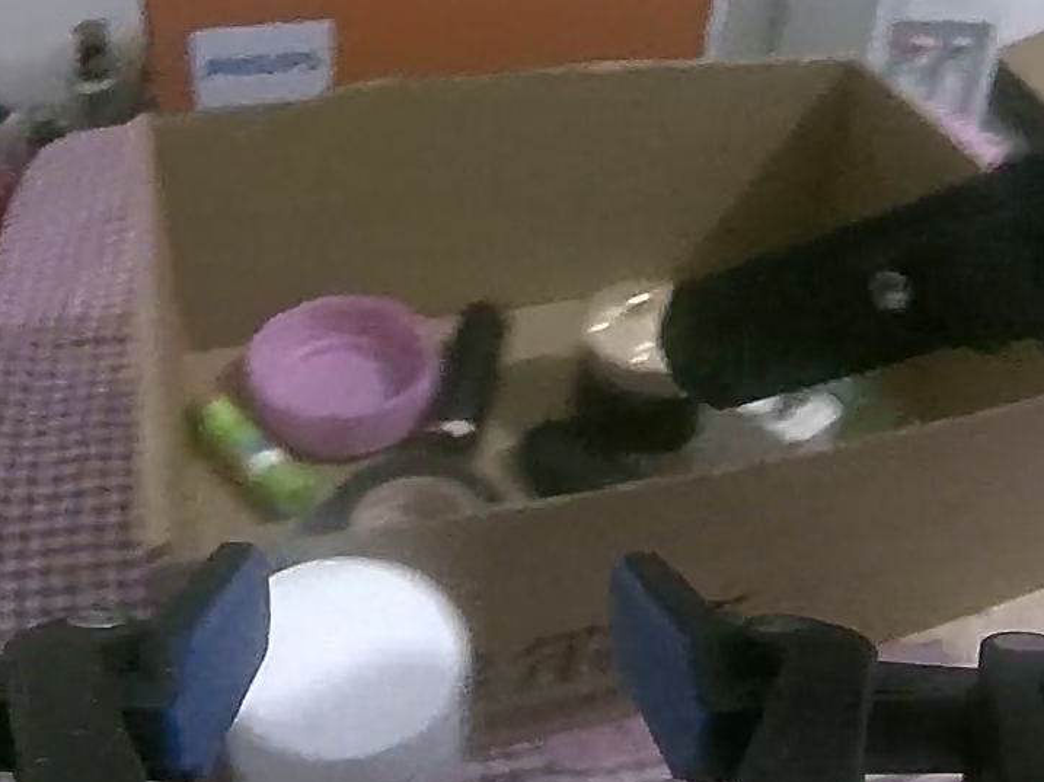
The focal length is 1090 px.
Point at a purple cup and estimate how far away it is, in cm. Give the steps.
Pixel: (338, 373)
Edge pixels: (253, 406), (433, 346)
Span in the image = √((433 - 253)² + (406 - 346)²) = 190 px
Physical span ≈ 7.5 cm
Depth = focal length × physical span / span in the image = 1090 × 7.5 / 190 = 43.0 cm
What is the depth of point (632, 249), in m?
0.474
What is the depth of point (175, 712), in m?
0.101
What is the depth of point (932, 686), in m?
0.095
